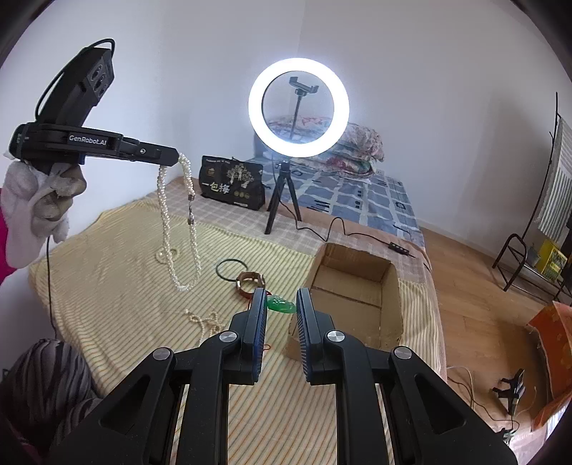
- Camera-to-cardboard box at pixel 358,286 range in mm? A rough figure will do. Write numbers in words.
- Four hundred forty-one millimetres
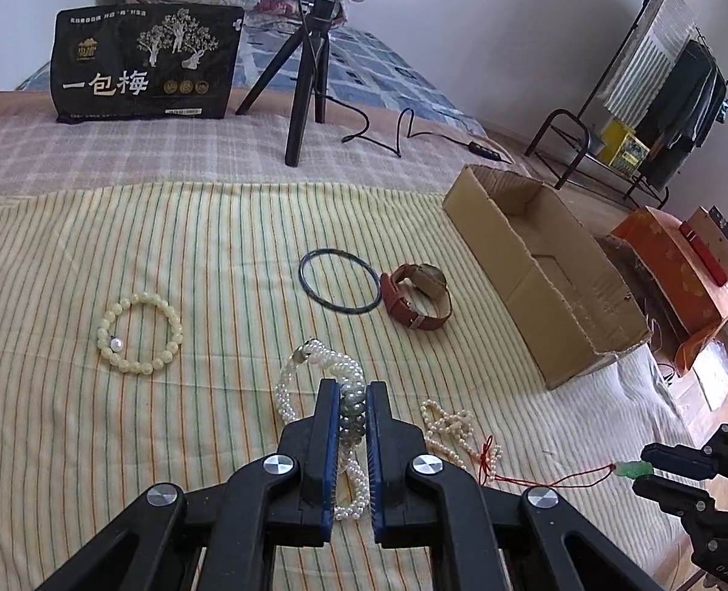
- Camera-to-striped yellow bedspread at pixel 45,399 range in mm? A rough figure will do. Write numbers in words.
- One hundred fifty-two millimetres
